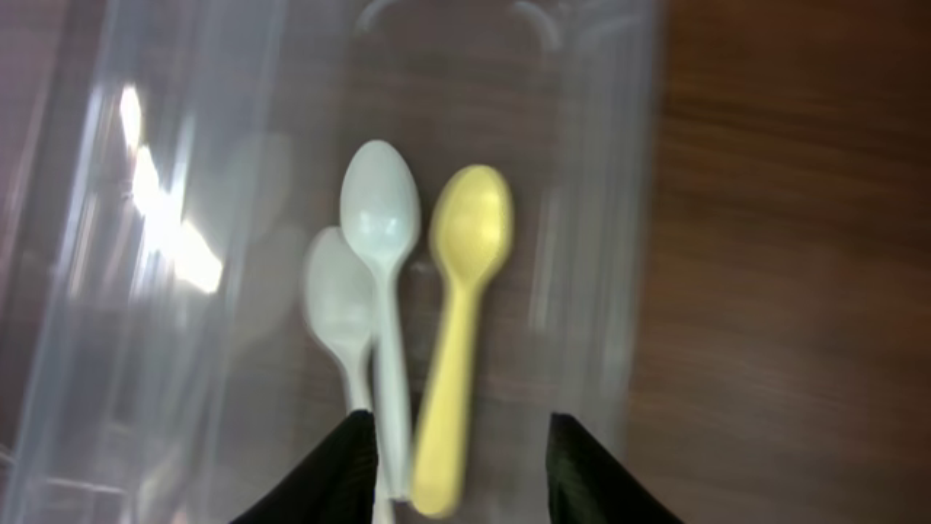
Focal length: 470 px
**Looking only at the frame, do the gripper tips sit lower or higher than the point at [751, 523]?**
higher

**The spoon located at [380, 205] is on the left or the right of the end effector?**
left

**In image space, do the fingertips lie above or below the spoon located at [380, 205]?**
below

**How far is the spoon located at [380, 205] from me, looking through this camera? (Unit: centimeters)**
22.4

